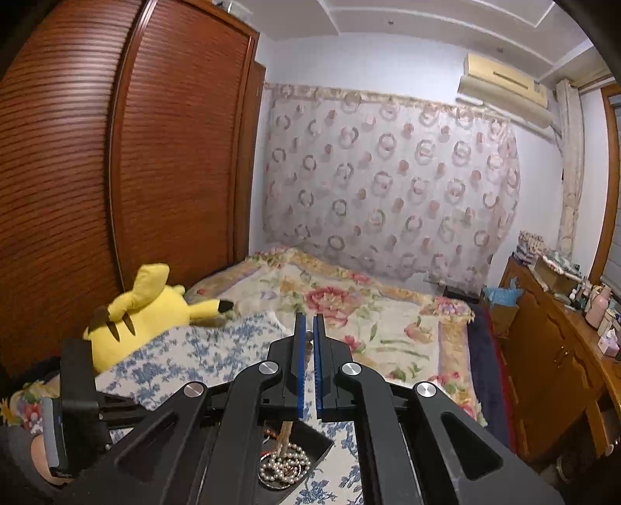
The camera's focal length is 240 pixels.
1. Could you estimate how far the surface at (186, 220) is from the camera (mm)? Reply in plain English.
Estimated at 1005 mm.
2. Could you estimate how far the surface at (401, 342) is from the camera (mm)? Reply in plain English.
Estimated at 914 mm.
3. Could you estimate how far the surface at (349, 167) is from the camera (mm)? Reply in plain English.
Estimated at 1896 mm.
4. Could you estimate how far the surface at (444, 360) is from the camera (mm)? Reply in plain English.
Estimated at 809 mm.
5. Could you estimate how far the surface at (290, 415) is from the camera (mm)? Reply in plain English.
Estimated at 68 mm.
